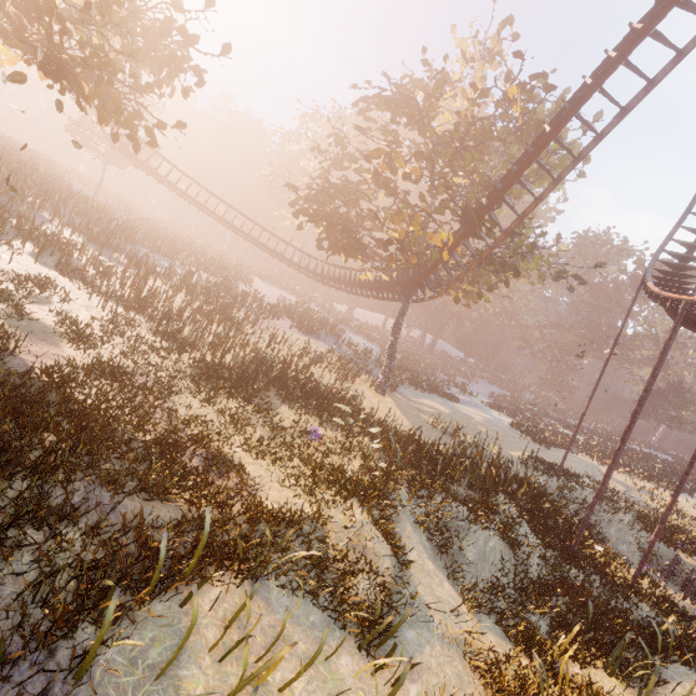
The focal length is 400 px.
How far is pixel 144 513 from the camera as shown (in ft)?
21.3

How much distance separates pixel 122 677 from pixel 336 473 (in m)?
8.01

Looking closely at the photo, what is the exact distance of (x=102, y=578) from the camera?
4.84 meters

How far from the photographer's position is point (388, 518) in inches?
391

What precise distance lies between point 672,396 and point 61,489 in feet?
203

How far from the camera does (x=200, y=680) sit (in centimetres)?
460

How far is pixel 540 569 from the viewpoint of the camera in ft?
39.7

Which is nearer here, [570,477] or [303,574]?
[303,574]

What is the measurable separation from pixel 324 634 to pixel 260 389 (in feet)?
34.5

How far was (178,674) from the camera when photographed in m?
4.49

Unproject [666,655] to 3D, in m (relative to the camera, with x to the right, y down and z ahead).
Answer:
(8.38, 8.13, 10.44)

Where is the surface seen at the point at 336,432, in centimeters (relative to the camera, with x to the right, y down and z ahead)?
(-51, 344, 1597)

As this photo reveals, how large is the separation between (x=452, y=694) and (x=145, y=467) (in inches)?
284

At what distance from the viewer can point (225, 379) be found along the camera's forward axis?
1373 cm

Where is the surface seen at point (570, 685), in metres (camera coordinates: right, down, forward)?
(4.49, 6.85, 7.92)

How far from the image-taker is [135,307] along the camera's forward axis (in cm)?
1672

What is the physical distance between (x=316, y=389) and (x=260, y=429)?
614 centimetres

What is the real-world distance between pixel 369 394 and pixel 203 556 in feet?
61.4

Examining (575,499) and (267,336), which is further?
(267,336)

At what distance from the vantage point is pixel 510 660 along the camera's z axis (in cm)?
877

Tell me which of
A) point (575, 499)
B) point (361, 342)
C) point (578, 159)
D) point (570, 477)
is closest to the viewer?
point (578, 159)

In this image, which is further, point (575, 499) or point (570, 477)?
point (570, 477)

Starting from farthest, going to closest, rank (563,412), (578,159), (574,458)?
(563,412) → (574,458) → (578,159)
